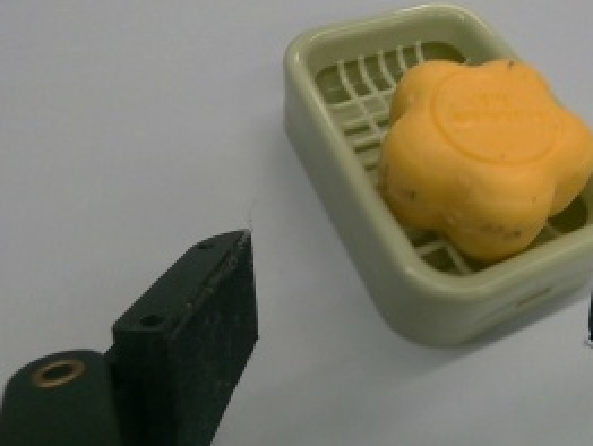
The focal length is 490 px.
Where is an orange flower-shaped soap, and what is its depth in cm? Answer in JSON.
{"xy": [490, 152], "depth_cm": 13.2}
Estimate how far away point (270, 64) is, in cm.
22.1
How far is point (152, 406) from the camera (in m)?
0.067
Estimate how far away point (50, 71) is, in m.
0.207
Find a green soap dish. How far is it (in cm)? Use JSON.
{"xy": [442, 295], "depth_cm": 13.3}
